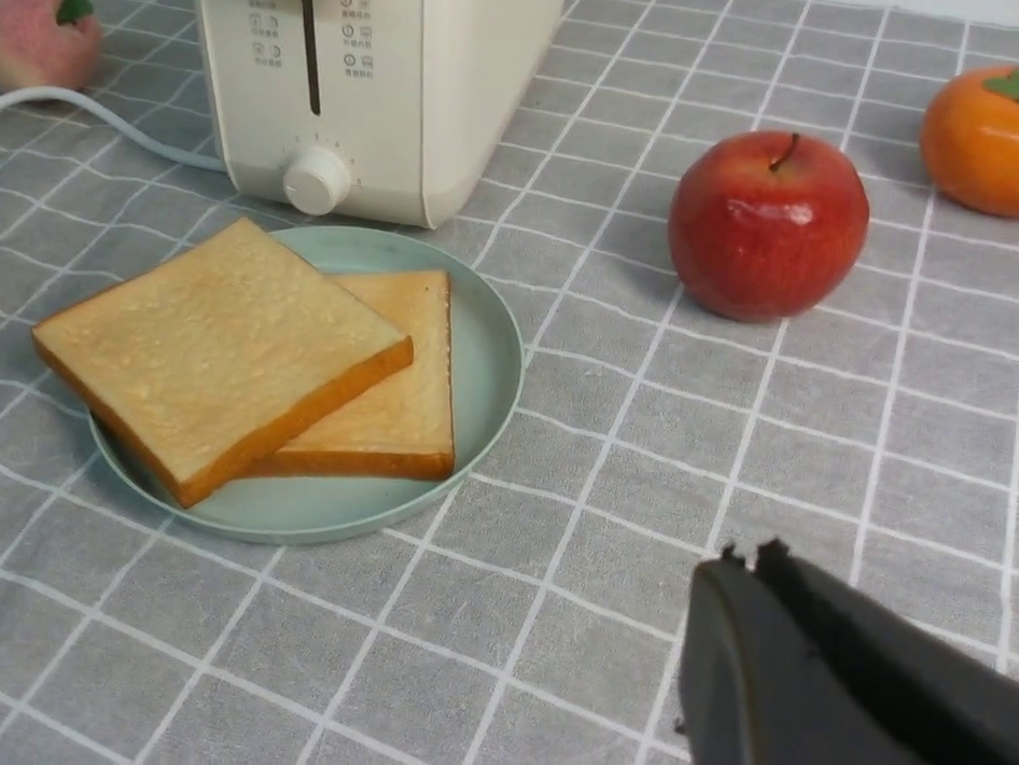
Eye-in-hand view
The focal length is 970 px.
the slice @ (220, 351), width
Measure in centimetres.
11.4 centimetres

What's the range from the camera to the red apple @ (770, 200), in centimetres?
39.7 centimetres

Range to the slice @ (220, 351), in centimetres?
39.9 centimetres

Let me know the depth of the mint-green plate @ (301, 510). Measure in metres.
0.381 metres

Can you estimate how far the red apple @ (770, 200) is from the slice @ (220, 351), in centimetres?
23.1 centimetres

